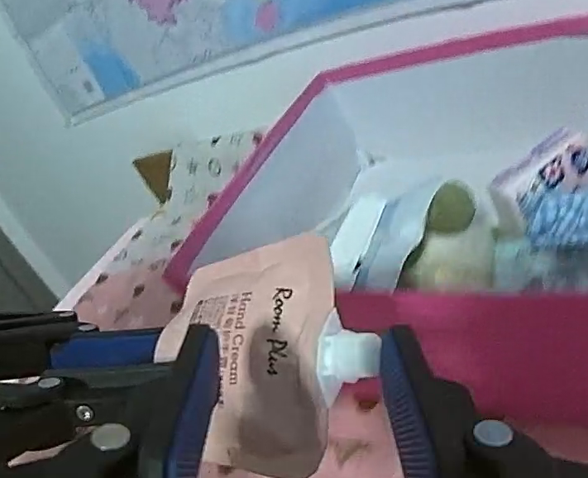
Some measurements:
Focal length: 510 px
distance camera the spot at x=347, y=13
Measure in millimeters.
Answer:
That's 422 millimetres.
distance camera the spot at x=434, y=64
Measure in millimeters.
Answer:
That's 375 millimetres.
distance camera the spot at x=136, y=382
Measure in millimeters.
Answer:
That's 141 millimetres.
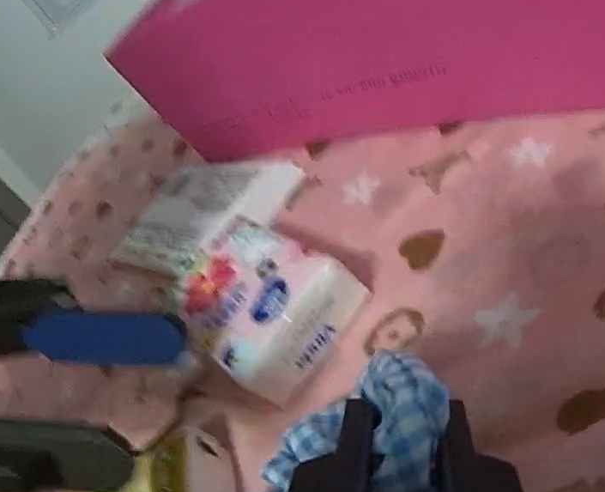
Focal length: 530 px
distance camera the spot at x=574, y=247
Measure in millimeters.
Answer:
That's 152 millimetres.
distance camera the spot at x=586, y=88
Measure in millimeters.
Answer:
That's 180 millimetres.
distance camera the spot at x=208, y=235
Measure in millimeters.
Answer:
That's 266 millimetres.
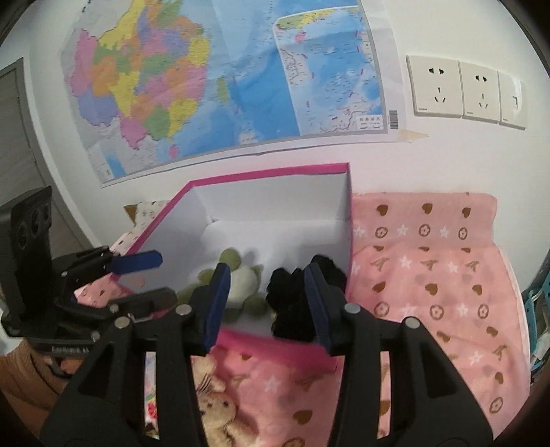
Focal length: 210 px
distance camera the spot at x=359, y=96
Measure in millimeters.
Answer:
That's 235 millimetres.
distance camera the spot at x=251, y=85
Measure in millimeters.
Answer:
That's 277 millimetres.
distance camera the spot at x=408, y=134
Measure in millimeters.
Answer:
That's 238 millimetres.
